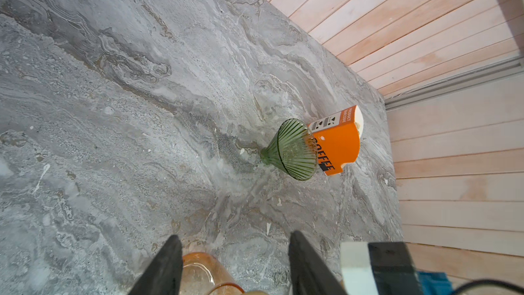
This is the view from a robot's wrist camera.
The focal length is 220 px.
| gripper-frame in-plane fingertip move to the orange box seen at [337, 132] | right by 0.207 m, then down by 0.134 m |
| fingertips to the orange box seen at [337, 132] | 0.403 m |
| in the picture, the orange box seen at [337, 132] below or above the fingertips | above |
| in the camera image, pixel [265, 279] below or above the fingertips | below |
